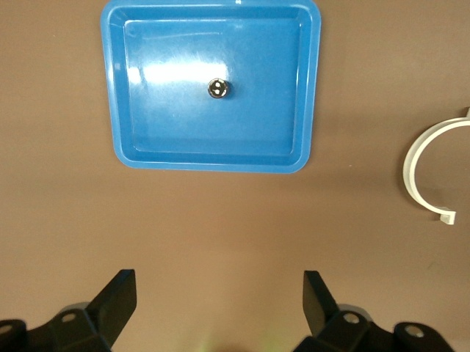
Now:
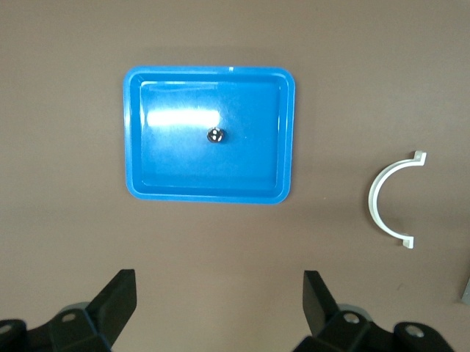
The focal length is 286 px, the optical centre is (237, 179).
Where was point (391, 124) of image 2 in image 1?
[442, 71]
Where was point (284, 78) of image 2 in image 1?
[307, 11]
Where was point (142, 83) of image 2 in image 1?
[126, 22]
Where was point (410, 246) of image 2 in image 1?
[450, 222]
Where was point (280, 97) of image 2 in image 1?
[301, 37]
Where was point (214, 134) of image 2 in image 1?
[217, 87]
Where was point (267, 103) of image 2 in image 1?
[284, 45]
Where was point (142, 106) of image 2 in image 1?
[127, 53]
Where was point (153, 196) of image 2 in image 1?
[146, 164]
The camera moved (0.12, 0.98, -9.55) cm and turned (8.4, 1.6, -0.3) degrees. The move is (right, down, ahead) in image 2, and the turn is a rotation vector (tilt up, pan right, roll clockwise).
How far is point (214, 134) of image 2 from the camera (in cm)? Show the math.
Match in image 1: (217, 87)
Lens distortion: small
With the camera's turn undone = (217, 87) rotated by (-8.4, -1.6, 0.3) degrees = (210, 131)
Disparity in x = 210 − 214 = -4 px, too small to triangulate
Depth ≈ 54.2 cm
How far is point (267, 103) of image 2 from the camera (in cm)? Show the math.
Match in image 1: (284, 45)
Lens distortion: small
With the camera's turn undone = (284, 45) rotated by (-8.4, -1.6, 0.3) degrees = (274, 94)
Disparity in y = 94 − 103 = -9 px, too small to triangulate
Depth ≈ 57.2 cm
